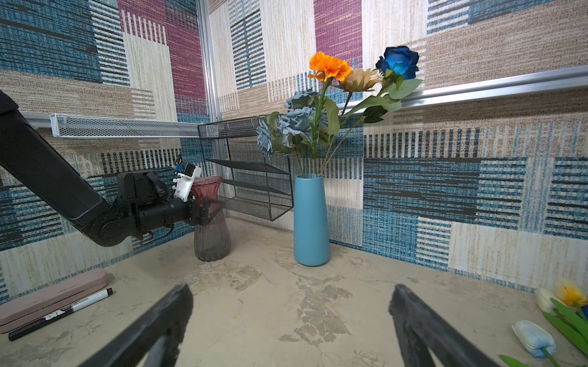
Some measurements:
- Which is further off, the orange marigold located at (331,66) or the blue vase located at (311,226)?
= blue vase
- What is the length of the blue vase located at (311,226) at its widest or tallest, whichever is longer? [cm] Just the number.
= 21.9
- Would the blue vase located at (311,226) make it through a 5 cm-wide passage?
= No.
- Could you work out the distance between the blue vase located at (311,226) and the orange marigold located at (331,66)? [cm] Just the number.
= 33.0
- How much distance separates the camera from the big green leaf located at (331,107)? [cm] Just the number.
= 43.8
